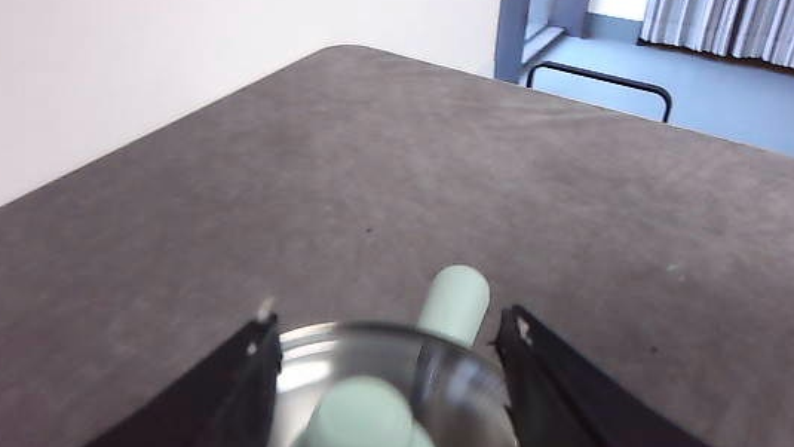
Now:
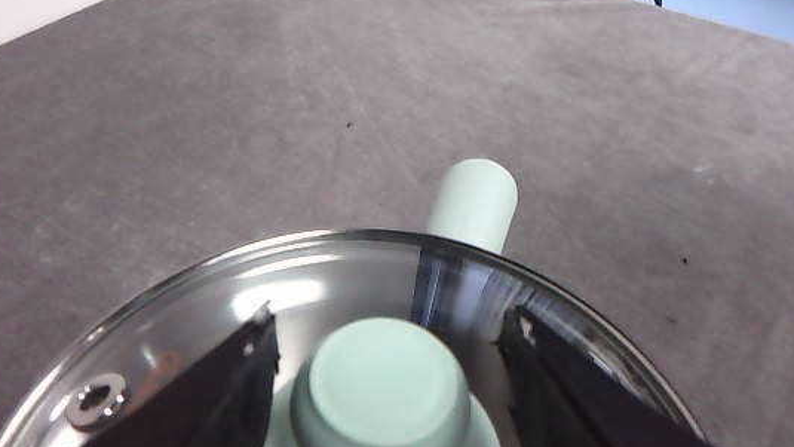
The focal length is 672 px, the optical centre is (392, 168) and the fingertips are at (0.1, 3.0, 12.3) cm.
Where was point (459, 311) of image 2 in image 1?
[450, 389]
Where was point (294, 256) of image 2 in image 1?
[318, 343]
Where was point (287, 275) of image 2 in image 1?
[313, 356]
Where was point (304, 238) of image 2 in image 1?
[320, 329]
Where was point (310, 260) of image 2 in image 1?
[325, 347]
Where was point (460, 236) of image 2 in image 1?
[440, 331]
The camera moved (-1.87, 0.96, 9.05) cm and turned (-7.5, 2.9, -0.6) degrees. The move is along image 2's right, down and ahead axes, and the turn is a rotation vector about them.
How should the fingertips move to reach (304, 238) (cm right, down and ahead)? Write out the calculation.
In image 1: (320, 329)
Lens distortion: small, but the shift is too small to rely on once the turn is undone
Estimated depth ≈ 19.8 cm
Right of the camera = (x − centre x) × depth / focal length = (304 − 392) × 19.8 / 672 = -2.6 cm
Down from the camera = (y − centre y) × depth / focal length = (238 − 168) × 19.8 / 672 = 2.1 cm
From the fingertips = (right, down, depth) − fingertips = (-2.6, 2.1, 19.8) − (0.1, 3.0, 12.3) = (-2.7, -0.9, 7.5) cm
Between the fingers? no
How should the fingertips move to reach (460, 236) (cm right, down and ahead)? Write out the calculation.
In image 1: (440, 331)
Lens distortion: small
Without the rotation = (440, 331) rotated by (7.5, -2.9, 0.6) degrees = (404, 240)
Disparity in x = 404 − 460 = -56 px
Pixels from centre = 404 − 392 = 12 px
Depth = (focal length × move right − pixels from centre × move ahead) / disparity = (672 × (-1.87) − 12 × 9.05) / (-56) = (-1256.64 − 108.6) / (-56) = -1365.24 / (-56) = 24.4 cm
Right of the camera = (x − centre x) × depth / focal length = (460 − 392) × 24.4 / 672 = 2.5 cm
Down from the camera = (y − centre y) × depth / focal length = (236 − 168) × 24.4 / 672 = 2.5 cm
From the fingertips = (right, down, depth) − fingertips = (2.5, 2.5, 24.4) − (0.1, 3.0, 12.3) = (2.4, -0.5, 12.1) cm
Between the fingers? no
